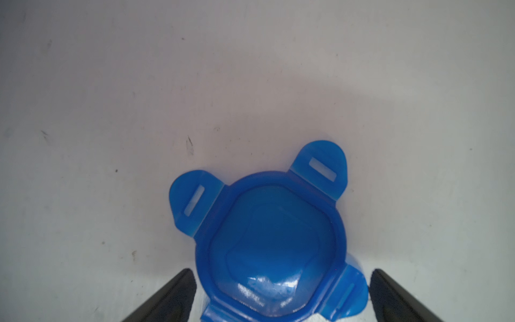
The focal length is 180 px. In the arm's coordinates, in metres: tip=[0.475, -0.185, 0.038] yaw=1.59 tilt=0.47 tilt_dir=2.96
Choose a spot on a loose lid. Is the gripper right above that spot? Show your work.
Loose lid: at (275, 239)
Where the gripper would land: (272, 269)
Gap right in the image ≈ 0.001 m
Gap up in the image ≈ 0.015 m
Image right, in the arm's axes = (cos(yaw), sin(yaw)) = (cos(1.59), sin(1.59)) = (-0.019, 1.000)
Image up, in the arm's axes = (-sin(yaw), cos(yaw)) = (-1.000, -0.019)
Move = gap right * image right + gap up * image up = 0.001 * (-0.019, 1.000) + 0.015 * (-1.000, -0.019) = (-0.015, 0.001) m
Goal = tip + move = (0.475, -0.185) + (-0.015, 0.001) = (0.460, -0.184) m
Distance to move = sqrt((-0.015)^2 + 0.001^2) = 0.015 m
Lined up (within 0.02 m)? 0.015 < 0.02, so yes
